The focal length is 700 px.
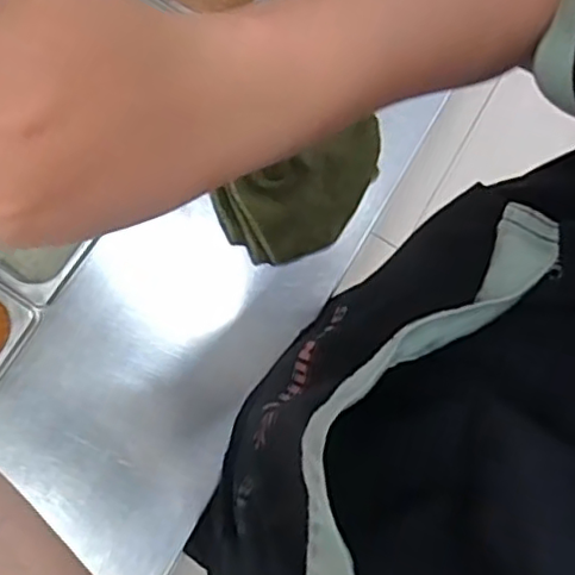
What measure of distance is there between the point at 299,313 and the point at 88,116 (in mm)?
492

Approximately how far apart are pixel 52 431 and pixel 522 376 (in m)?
0.448

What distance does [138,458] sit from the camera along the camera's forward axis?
0.604 meters

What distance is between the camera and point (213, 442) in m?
0.623

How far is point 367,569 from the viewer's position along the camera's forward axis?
0.248m

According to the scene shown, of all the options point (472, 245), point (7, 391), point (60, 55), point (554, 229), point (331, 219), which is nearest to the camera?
point (60, 55)

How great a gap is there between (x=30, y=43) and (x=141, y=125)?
38 mm

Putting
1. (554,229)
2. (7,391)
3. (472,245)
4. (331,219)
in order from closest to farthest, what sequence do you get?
1. (554,229)
2. (472,245)
3. (7,391)
4. (331,219)

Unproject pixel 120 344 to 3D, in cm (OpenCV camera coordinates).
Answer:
(-14.8, 5.0, 61.3)

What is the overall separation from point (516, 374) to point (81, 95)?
17.4 cm

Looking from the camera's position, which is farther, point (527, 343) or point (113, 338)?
point (113, 338)

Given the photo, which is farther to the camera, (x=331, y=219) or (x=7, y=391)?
(x=331, y=219)

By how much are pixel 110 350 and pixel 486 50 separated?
42.5 cm

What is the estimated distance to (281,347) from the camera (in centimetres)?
64.9

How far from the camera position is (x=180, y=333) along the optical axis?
63.1 cm

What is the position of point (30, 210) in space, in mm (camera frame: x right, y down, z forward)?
(-64, -19, 167)

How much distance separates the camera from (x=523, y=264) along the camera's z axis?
26.0 cm

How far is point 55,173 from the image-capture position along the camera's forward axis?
167 mm

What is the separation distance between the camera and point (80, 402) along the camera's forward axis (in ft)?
1.962

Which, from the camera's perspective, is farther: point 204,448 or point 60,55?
point 204,448

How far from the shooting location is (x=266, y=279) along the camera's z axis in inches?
25.45

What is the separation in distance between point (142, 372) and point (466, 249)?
392mm

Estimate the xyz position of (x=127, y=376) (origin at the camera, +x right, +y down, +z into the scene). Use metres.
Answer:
(-0.140, 0.078, 0.612)
